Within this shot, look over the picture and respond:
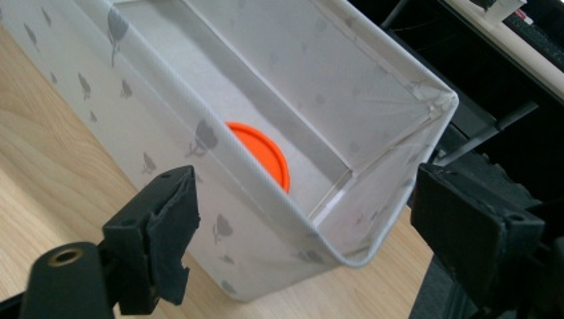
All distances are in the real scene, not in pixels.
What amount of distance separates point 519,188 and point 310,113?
221.3cm

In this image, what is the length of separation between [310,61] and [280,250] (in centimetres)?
32.1

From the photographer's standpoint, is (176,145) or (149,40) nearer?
(176,145)

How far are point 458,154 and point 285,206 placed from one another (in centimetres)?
177.0

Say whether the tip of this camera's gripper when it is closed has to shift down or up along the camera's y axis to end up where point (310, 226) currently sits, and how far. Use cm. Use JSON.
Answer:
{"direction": "down", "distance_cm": 3.0}

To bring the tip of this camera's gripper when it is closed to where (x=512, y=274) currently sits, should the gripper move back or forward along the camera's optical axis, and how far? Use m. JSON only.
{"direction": "back", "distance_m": 0.050}

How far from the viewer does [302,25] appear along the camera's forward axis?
0.411 metres

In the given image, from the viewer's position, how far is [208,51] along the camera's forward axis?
47.6 cm

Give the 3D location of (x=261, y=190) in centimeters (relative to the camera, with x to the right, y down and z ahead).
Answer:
(-1.2, 1.8, 16.9)

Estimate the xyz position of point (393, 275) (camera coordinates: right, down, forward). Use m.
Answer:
(0.155, 0.163, 0.401)

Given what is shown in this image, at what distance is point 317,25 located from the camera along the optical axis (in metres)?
0.397

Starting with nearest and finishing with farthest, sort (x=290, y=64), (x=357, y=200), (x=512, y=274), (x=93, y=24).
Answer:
(x=512, y=274)
(x=93, y=24)
(x=357, y=200)
(x=290, y=64)

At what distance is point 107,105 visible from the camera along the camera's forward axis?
251 millimetres

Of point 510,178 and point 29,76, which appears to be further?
point 510,178

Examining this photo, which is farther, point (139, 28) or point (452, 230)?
point (139, 28)

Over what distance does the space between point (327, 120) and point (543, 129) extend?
1950mm

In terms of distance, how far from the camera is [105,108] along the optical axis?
0.257 meters

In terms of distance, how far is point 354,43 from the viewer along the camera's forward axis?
0.376m

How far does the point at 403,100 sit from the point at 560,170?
209.3 centimetres

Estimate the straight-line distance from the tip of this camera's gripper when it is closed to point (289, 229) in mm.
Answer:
66

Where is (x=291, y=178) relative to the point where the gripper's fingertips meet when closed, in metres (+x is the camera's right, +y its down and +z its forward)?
(0.006, 0.021, 0.300)

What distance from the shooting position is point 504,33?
975 millimetres

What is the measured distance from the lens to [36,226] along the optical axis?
0.881 feet

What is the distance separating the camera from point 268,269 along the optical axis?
216 mm

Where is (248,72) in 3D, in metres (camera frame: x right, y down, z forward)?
(-0.056, -0.146, 0.486)

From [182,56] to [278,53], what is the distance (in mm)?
149

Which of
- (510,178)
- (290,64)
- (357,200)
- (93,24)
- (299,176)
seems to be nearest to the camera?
(93,24)
